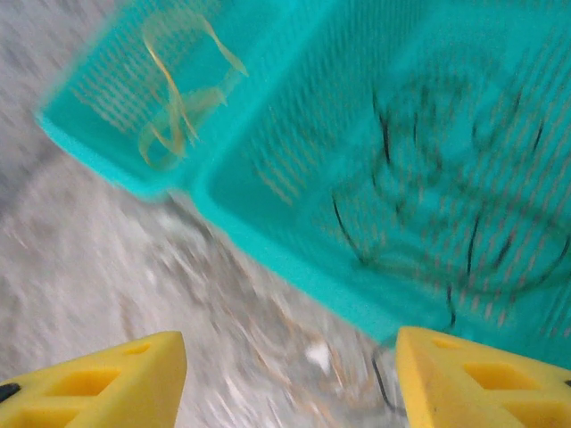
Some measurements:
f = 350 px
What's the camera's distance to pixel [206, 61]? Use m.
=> Around 0.485 m.
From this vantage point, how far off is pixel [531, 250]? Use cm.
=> Around 24.3 cm.
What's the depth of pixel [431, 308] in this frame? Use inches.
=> Around 9.9 in.
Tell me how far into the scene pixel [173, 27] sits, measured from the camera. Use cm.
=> Around 45.6 cm.
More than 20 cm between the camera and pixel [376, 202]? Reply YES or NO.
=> YES.
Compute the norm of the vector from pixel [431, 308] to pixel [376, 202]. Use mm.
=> Around 98 mm.
